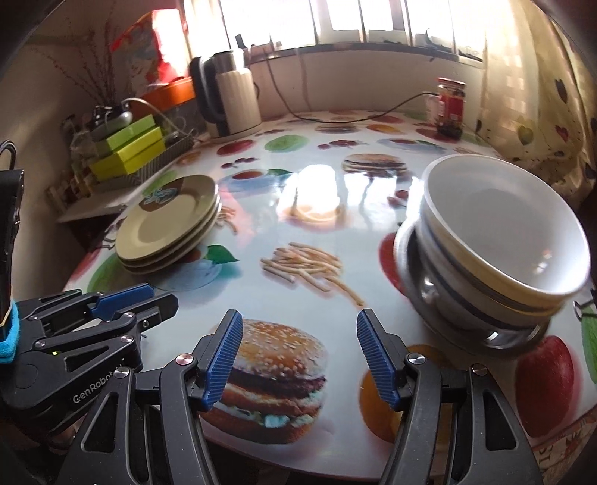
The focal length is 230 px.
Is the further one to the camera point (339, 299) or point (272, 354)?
point (339, 299)

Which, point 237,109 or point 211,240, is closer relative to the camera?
point 211,240

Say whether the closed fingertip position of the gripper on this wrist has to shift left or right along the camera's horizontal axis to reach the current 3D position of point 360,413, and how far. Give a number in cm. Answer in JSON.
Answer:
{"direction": "right", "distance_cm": 3.4}

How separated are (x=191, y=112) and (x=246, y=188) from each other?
1.837ft

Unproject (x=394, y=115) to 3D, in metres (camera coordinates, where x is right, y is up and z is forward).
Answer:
(0.272, 0.388, 0.518)

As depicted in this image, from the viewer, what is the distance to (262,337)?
5.83 inches

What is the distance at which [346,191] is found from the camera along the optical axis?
0.841 feet

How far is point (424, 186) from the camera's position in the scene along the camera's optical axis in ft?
0.33

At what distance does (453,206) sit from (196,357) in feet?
0.51

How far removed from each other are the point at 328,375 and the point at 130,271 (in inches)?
8.68

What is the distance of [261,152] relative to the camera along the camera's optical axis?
0.39m

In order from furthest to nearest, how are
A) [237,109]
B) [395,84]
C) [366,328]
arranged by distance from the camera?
1. [395,84]
2. [237,109]
3. [366,328]

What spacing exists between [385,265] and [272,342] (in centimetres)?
10.4

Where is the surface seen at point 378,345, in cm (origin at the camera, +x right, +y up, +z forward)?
(3.3, -3.8, 8.4)

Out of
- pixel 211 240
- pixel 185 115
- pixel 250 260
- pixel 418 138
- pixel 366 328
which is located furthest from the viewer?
pixel 185 115

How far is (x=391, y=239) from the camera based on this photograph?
0.19 metres

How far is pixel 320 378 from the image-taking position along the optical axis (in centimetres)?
12.3

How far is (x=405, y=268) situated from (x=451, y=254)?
0.153 feet

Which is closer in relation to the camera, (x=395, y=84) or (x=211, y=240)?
(x=211, y=240)

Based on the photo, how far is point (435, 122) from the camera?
0.42 metres

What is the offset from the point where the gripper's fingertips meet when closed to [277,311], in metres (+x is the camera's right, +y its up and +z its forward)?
(-0.016, -0.005, 0.032)

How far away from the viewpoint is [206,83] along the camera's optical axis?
1.170 feet

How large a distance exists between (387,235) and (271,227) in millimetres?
112

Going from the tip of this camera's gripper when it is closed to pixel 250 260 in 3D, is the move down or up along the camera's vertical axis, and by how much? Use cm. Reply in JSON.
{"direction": "up", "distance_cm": 3.1}

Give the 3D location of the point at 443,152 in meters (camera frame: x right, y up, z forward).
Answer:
(0.255, 0.178, 0.316)

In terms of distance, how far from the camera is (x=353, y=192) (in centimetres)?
25.3

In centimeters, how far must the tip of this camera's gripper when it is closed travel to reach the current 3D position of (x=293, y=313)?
3.0
